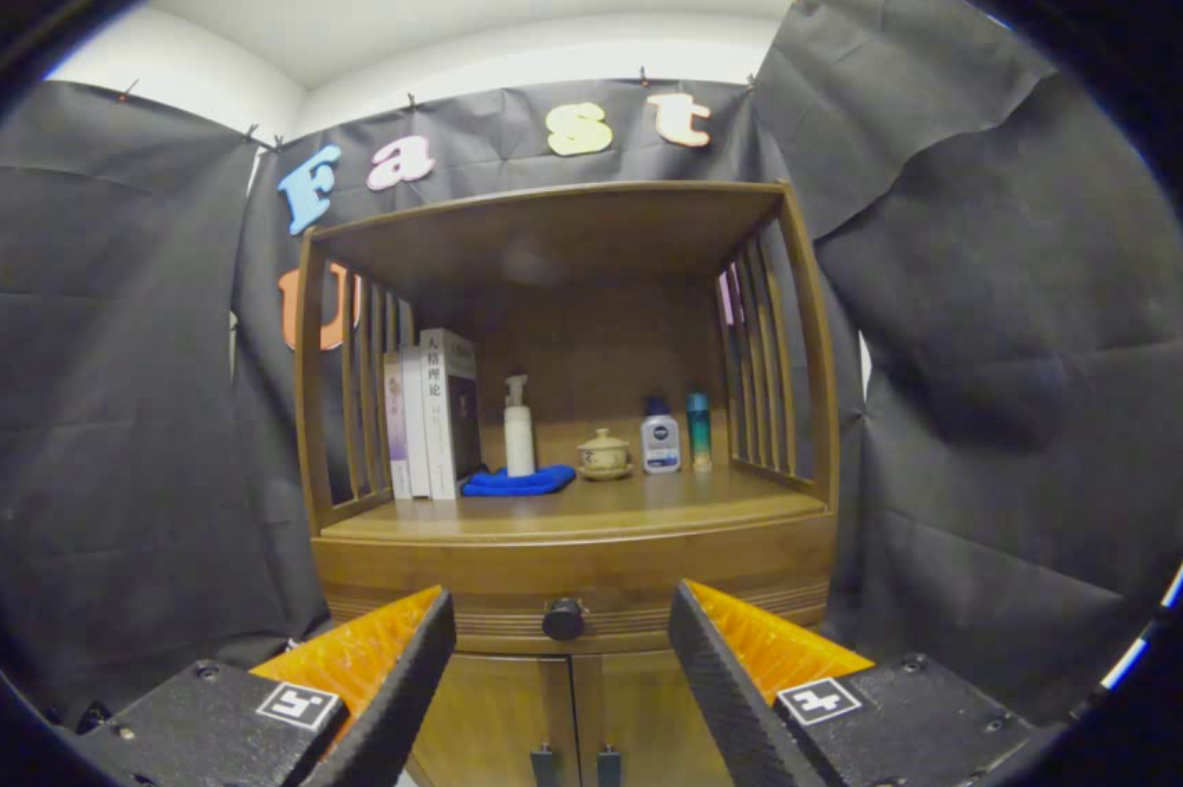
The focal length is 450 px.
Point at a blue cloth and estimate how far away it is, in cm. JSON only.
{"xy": [548, 480], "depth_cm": 65.6}
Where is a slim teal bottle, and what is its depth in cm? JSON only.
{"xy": [696, 399], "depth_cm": 71.7}
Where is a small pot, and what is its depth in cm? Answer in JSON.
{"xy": [603, 462], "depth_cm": 67.7}
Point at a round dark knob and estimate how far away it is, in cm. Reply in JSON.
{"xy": [560, 621], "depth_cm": 37.7}
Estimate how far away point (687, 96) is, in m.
1.007
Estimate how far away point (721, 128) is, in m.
1.003
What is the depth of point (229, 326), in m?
0.999
